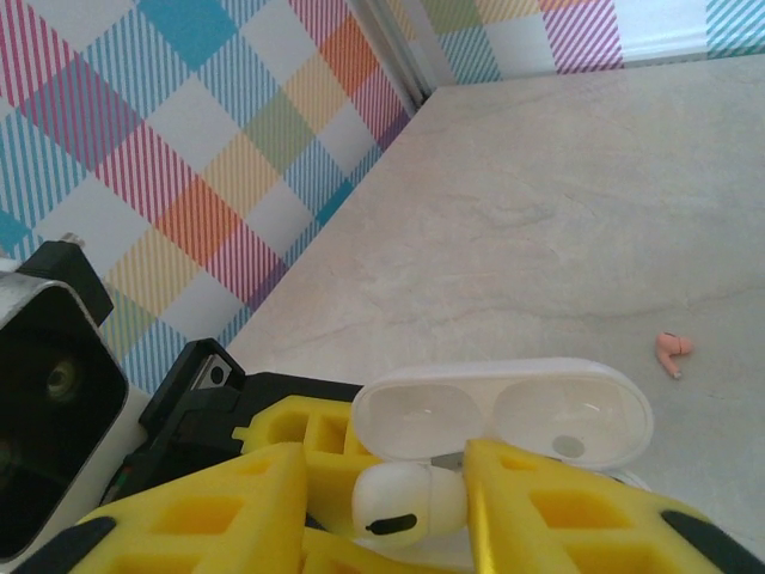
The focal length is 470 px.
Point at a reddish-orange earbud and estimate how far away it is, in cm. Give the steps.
Position in the image: (672, 349)
Edges: (663, 366), (677, 335)
Apparent span = √((677 - 663)² + (366 - 335)²) = 34 px
Actual span ≈ 2.4 cm
Distance = focal length × actual span / apparent span = 470 × 2.4 / 34 = 33.2 cm
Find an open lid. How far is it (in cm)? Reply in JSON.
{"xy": [502, 413], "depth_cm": 9.5}
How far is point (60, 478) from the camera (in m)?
0.096
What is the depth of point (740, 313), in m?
0.329
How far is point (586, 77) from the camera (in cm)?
58.4
